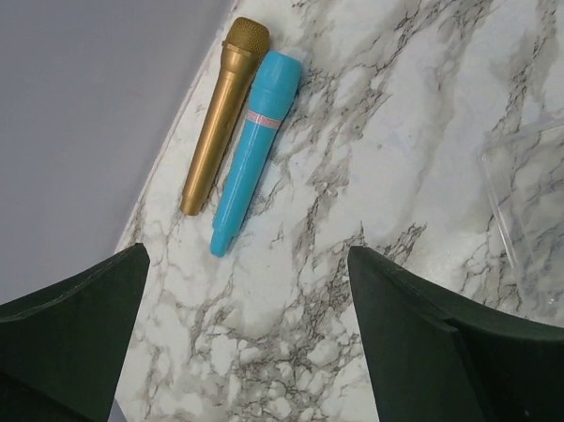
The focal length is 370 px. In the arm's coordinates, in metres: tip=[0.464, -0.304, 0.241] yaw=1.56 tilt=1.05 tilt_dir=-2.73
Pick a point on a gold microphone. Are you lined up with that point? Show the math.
Gold microphone: at (246, 43)
Going straight down, the gripper lands at: (404, 237)
Offset right in the picture: about -0.144 m
Offset up in the picture: about 0.201 m
Picture right, in the arm's axes = (cos(yaw), sin(yaw)) = (cos(1.56), sin(1.56)) = (0.011, 1.000)
Picture up, in the arm's axes = (-sin(yaw), cos(yaw)) = (-1.000, 0.011)
Move = offset right * picture right + offset up * picture up = -0.144 * (0.011, 1.000) + 0.201 * (-1.000, 0.011) = (-0.203, -0.142) m
Target = tip + move = (0.464, -0.304) + (-0.203, -0.142) = (0.261, -0.446) m
Length of the move = sqrt((-0.203)^2 + (-0.142)^2) = 0.248 m
Lined up (within 0.02 m)? 0.248 >= 0.02, so no
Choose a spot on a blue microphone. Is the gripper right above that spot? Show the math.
Blue microphone: at (275, 85)
Going straight down, the gripper lands at: (404, 237)
Offset right in the picture: about -0.111 m
Offset up in the picture: about 0.150 m
Picture right, in the arm's axes = (cos(yaw), sin(yaw)) = (cos(1.56), sin(1.56)) = (0.011, 1.000)
Picture up, in the arm's axes = (-sin(yaw), cos(yaw)) = (-1.000, 0.011)
Move = offset right * picture right + offset up * picture up = -0.111 * (0.011, 1.000) + 0.150 * (-1.000, 0.011) = (-0.151, -0.109) m
Target = tip + move = (0.464, -0.304) + (-0.151, -0.109) = (0.313, -0.413) m
Length of the move = sqrt((-0.151)^2 + (-0.109)^2) = 0.186 m
Lined up (within 0.02 m)? 0.186 >= 0.02, so no
